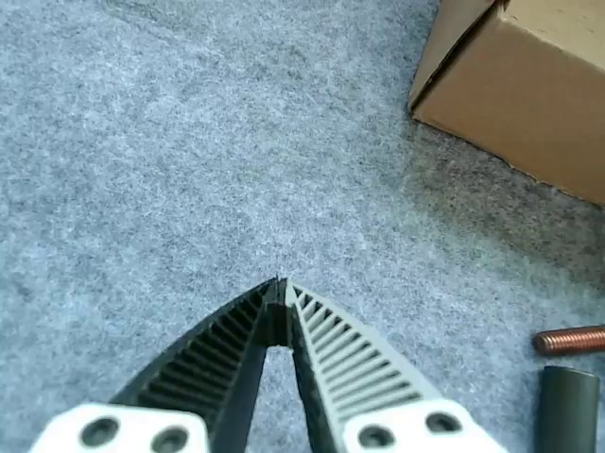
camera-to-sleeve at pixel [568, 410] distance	15 cm.
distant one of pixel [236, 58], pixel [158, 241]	Pixel [236, 58].
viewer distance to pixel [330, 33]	19 cm.
